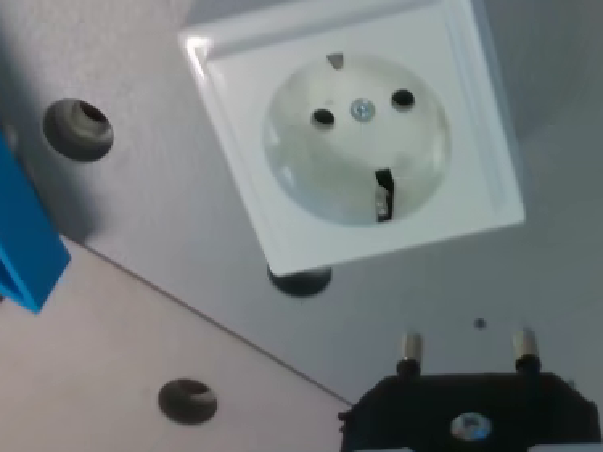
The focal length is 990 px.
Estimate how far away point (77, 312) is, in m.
0.286
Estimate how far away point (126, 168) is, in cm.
26.5
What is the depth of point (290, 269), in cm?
22.5
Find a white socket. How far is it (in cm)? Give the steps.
Pixel: (340, 57)
Endpoints: (218, 132), (496, 64)
Apparent size = √((496 - 218)² + (132 - 64)²) = 286 px
Actual size ≈ 6.0 cm
Depth = focal length × actual size / apparent size = 990 × 6.0 / 286 = 20.8 cm
